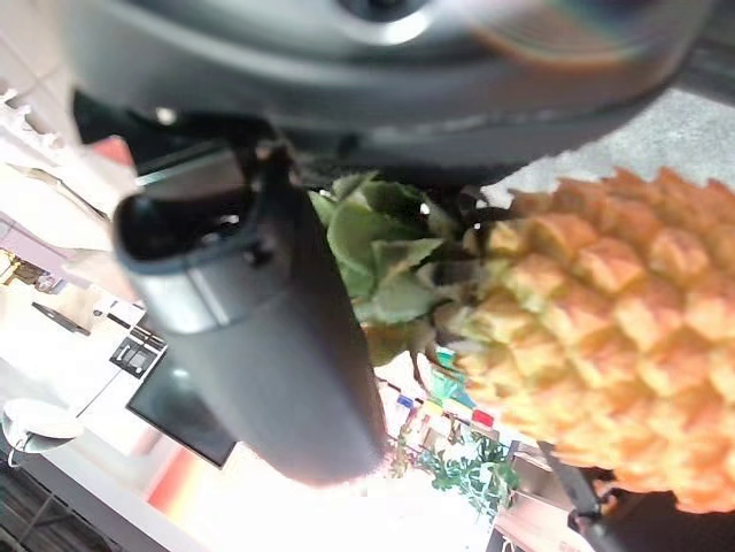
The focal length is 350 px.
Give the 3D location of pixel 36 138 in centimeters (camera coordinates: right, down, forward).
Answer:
(-99.3, -44.4, 103.4)

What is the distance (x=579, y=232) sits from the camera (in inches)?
3.86

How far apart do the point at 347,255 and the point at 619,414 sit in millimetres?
88

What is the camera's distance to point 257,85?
0.045 m

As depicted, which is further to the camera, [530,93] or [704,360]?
[704,360]

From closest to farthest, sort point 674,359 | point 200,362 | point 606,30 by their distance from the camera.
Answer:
point 606,30
point 200,362
point 674,359

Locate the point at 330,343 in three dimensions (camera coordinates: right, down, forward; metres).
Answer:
(-0.007, 0.011, 0.068)

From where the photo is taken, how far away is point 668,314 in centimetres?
8.9

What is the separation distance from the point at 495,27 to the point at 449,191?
0.066 meters

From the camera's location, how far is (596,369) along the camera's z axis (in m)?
0.092

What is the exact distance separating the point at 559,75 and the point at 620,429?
99 millimetres

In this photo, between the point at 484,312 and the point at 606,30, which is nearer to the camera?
the point at 606,30

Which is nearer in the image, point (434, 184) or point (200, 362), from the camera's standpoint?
point (200, 362)

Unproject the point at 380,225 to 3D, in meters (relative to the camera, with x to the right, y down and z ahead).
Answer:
(0.005, -0.018, 0.105)

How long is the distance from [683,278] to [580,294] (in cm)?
2.6

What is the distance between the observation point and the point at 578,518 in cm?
15.7

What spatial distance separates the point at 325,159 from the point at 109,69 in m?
0.031

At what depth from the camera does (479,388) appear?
0.366ft

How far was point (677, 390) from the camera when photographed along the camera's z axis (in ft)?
0.298

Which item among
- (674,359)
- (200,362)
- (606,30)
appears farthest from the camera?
(674,359)

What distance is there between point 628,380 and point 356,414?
0.074 metres

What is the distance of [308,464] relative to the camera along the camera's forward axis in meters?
0.079

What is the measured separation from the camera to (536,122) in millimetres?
52
